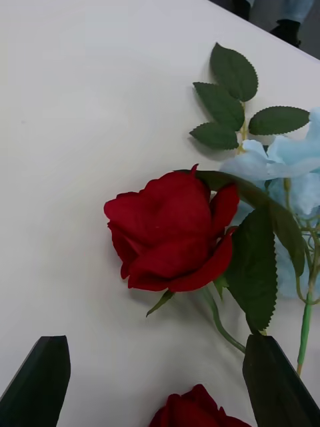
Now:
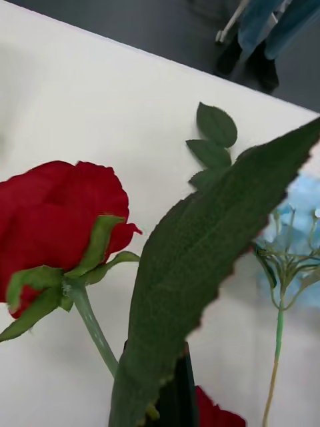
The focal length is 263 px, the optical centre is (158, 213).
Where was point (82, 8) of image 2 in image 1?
out of view
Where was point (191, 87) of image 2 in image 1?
[208, 21]
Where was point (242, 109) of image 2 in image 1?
[264, 60]
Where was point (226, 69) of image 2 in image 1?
hidden
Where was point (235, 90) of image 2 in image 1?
[260, 36]
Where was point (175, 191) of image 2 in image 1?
[172, 142]
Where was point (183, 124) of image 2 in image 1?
[193, 63]
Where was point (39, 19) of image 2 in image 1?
out of view
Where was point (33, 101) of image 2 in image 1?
out of view
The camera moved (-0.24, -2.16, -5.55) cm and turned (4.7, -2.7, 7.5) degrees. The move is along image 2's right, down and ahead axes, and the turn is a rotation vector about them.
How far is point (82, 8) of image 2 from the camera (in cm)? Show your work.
Match in image 1: out of view, so can't triangulate
Estimated depth ≈ 136.4 cm
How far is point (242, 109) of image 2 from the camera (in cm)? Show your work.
Match in image 1: (264, 60)
Lens distortion: small
Corrected for the turn = (264, 60) rotated by (-4.7, 2.7, -7.5) degrees = (254, 72)
Parallax in y = 72 - 109 = -37 px
Pixels from centre = 72 - 213 = -141 px
Depth = (focal length * move down - pixels from centre * move ahead) / parallax = (263 * (-2.16) - (-141) * (-5.55)) / (-37) = (-568.08 - 782.55) / (-37) = -1350.63 / (-37) = 36.5 cm
